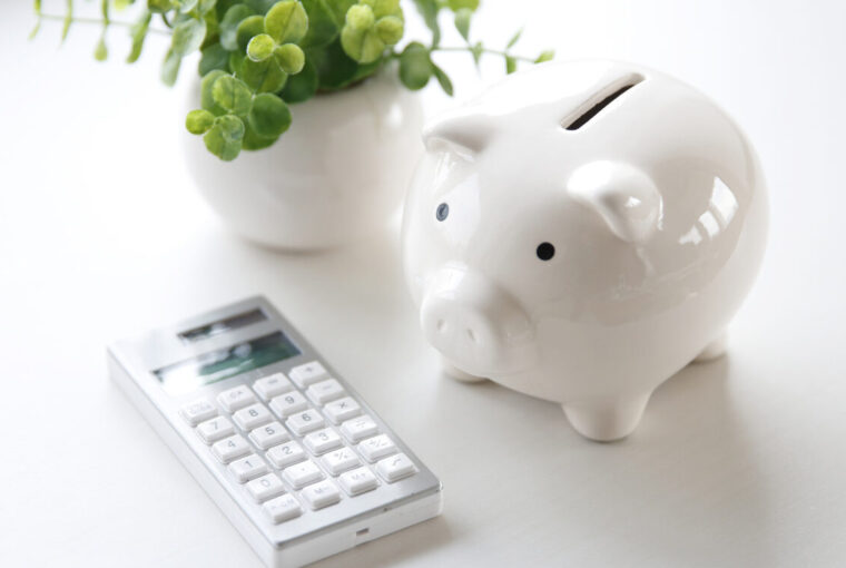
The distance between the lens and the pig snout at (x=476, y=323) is 61.5 cm.
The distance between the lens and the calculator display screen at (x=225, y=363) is 67.8 cm.
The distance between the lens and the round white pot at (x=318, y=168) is 70.9 cm.
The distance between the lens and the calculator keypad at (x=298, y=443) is 63.6 cm.
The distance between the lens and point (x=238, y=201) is 72.1 cm.
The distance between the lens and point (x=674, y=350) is 63.0 cm.
